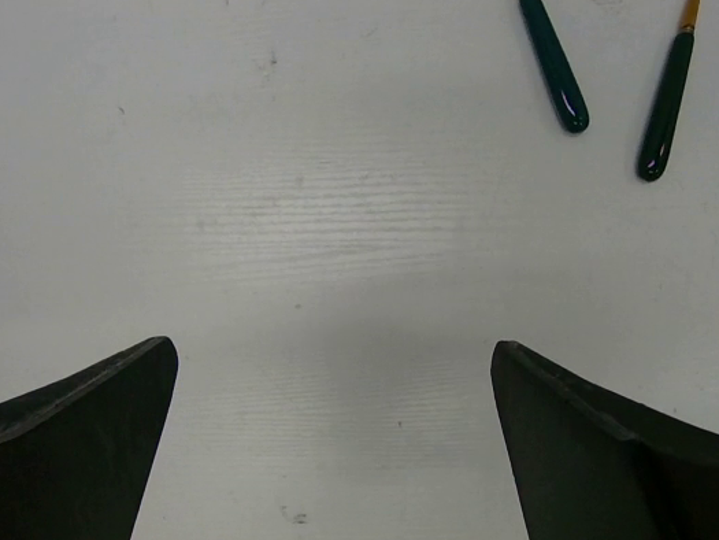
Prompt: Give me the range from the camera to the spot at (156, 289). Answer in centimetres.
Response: 32.0 cm

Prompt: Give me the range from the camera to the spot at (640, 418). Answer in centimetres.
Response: 8.9 cm

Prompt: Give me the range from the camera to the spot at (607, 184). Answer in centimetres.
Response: 31.1 cm

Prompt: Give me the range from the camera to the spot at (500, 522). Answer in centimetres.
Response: 31.6 cm

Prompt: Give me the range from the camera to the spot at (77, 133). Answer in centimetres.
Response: 32.0 cm

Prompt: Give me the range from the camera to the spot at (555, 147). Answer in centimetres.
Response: 31.1 cm

